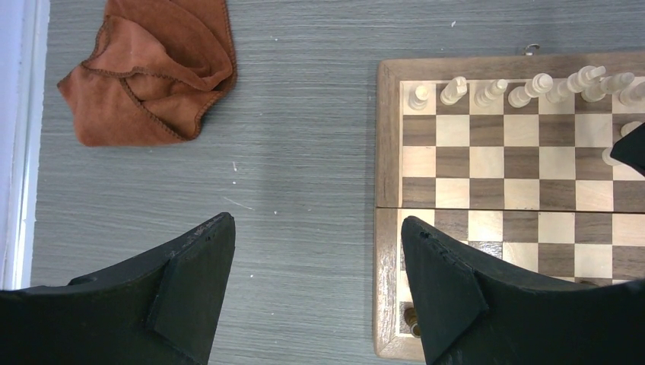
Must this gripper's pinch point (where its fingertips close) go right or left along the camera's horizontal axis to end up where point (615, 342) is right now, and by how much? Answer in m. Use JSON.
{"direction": "right", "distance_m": 0.043}

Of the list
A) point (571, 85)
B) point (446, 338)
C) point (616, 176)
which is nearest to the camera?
point (446, 338)

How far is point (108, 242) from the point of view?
374mm

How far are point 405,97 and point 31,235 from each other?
0.454 m

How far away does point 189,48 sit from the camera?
34.8 centimetres

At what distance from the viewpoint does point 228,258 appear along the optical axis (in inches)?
5.56

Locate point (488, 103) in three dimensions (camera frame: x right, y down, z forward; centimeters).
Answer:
(15.0, -7.4, 29.6)

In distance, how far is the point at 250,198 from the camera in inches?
13.96

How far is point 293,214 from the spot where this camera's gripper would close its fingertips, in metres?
0.202

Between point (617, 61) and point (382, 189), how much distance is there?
0.238 meters

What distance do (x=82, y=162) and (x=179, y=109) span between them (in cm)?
14.9

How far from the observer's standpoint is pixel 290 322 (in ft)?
1.135

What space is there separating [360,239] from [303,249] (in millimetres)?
60

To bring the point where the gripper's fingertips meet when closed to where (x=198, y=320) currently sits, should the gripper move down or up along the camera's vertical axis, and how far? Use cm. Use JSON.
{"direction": "down", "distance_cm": 2.7}

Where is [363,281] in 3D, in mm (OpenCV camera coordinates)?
(43, 100, 338)

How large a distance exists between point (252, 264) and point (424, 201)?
0.620 ft

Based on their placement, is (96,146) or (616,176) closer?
(616,176)

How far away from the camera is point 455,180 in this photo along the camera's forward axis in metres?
0.305

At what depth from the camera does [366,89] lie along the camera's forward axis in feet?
1.125

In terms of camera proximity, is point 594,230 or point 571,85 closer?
point 571,85

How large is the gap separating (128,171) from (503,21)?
0.434m

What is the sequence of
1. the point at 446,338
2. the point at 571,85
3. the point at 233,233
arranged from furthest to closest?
the point at 571,85 > the point at 233,233 > the point at 446,338

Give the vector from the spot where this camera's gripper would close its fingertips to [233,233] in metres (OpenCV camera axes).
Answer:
(-0.038, 0.004, 0.001)

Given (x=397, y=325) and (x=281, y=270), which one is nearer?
(x=397, y=325)

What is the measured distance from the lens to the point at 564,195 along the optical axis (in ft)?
0.963

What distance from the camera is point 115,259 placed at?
37.2 centimetres

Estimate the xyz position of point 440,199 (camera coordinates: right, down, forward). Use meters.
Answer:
(0.110, 0.014, 0.306)
